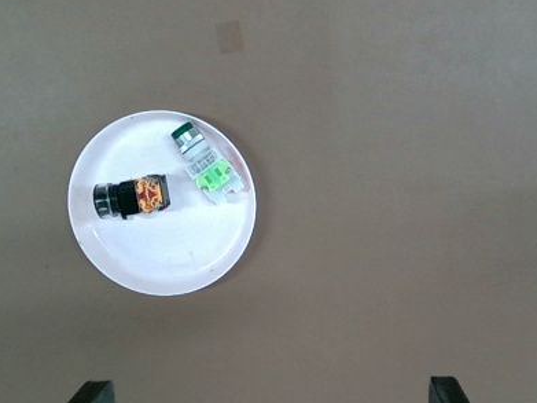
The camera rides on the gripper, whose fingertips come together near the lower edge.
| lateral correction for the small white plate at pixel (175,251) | left |
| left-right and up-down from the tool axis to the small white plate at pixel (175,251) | left by 12.8 cm, down by 3.5 cm |
